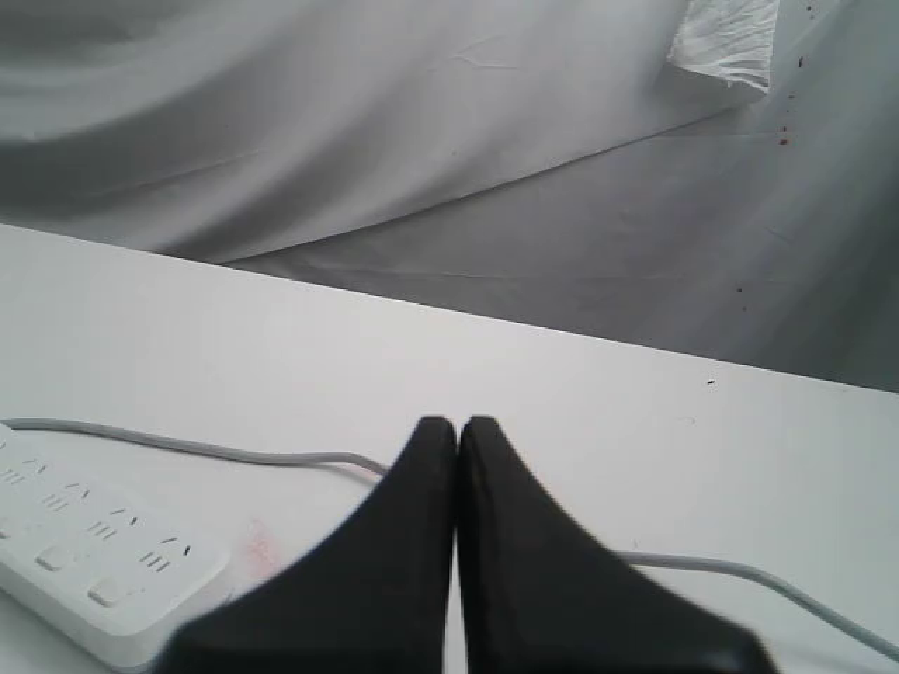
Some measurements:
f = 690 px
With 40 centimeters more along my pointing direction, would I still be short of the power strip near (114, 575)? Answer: nope
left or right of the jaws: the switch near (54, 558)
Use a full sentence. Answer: With the gripper as reference, the switch near (54, 558) sits to the left.
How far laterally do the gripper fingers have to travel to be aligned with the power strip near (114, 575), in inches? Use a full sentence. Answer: The lateral move that lines the hand up with the power strip near (114, 575) is 6.5 inches left.
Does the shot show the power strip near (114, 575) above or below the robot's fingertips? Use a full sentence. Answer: The power strip near (114, 575) appears below the robot's fingertips in the shot.
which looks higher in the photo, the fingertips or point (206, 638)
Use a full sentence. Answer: In the photo, the fingertips appear higher than point (206, 638).
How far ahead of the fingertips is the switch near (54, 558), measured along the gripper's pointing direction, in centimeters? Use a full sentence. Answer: The gripper's remaining advance to be level with the switch near (54, 558) is 19.4 centimeters.
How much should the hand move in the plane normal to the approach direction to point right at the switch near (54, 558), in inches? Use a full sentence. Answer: The sideways and vertical offset from the gripper's axis to the switch near (54, 558) is 8.0 inches left and 6.8 inches down.
